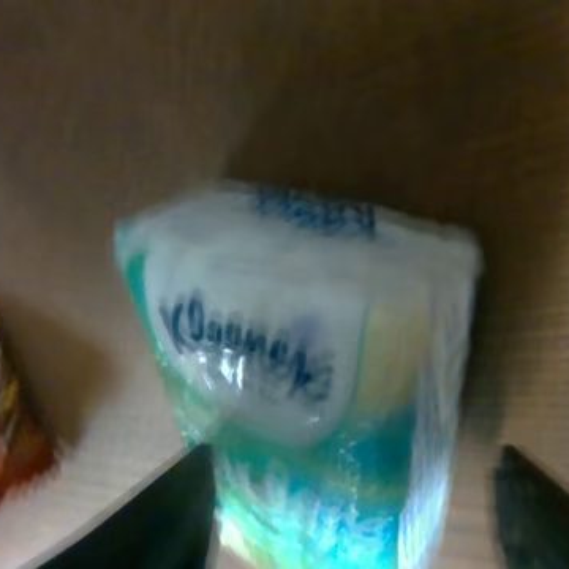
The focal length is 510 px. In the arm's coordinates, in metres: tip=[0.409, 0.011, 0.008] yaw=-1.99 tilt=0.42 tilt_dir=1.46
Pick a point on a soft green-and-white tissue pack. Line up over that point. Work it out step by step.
Soft green-and-white tissue pack: pixel (302, 291)
Where the gripper would land: (351, 470)
Error right in the image ≈ -0.004 m
Error up in the image ≈ 0.042 m
Image right, in the arm's axes = (cos(yaw), sin(yaw)) = (cos(-1.99), sin(-1.99)) = (-0.407, -0.913)
Image up, in the arm's axes = (-sin(yaw), cos(yaw)) = (0.913, -0.407)
Move = error right × image right + error up × image up = -0.004 × (-0.407, -0.913) + 0.042 × (0.913, -0.407) = (0.040, -0.013) m
New position = tip + move = (0.409, 0.011) + (0.040, -0.013) = (0.449, -0.002) m
Length of the move = √(0.040² + (-0.013)²) = 0.042 m
Already lined up (within 0.02 m)? 0.042 ≥ 0.02, so no
